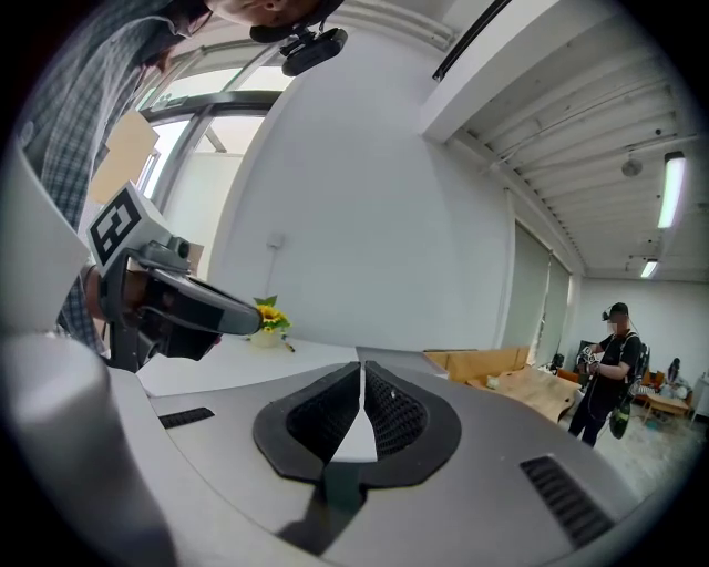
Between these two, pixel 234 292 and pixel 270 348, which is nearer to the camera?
pixel 270 348

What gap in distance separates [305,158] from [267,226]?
491 mm

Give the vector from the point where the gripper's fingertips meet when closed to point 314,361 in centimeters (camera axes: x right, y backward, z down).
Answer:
(-18.0, -51.9, 26.8)

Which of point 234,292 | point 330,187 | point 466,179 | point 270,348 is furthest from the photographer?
point 466,179

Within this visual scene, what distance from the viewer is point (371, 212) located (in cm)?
99.7

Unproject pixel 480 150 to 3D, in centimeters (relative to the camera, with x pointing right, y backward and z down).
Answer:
(109.5, -108.7, -120.9)

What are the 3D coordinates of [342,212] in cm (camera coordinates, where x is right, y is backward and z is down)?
(-10.4, -95.6, -42.2)

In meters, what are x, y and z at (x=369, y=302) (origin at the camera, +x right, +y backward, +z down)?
(0.057, -1.019, 0.127)

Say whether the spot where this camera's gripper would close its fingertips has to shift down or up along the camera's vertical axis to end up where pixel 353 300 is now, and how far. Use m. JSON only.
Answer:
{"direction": "down", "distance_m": 0.058}

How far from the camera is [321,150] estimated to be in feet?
2.96

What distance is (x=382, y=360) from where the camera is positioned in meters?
0.73

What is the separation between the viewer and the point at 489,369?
1274 millimetres

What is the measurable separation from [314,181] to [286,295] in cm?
70.2

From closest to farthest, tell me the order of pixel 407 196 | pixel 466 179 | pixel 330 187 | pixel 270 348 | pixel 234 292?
pixel 270 348, pixel 234 292, pixel 330 187, pixel 407 196, pixel 466 179

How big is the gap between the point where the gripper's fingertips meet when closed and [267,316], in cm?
65.7

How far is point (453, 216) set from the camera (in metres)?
1.16

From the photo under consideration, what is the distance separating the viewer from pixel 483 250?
1.25m

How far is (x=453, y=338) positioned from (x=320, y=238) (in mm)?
1235

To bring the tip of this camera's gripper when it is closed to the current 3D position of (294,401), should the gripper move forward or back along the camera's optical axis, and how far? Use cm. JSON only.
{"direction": "back", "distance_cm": 5.3}

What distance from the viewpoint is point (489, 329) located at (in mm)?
1324

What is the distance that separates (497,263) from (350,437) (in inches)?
69.09

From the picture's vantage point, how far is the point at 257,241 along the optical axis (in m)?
0.85

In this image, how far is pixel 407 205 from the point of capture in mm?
1053

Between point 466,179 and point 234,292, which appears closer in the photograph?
point 234,292

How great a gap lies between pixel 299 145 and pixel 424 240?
3.453 feet

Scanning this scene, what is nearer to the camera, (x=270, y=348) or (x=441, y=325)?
(x=270, y=348)

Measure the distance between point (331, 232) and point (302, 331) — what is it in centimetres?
60.9
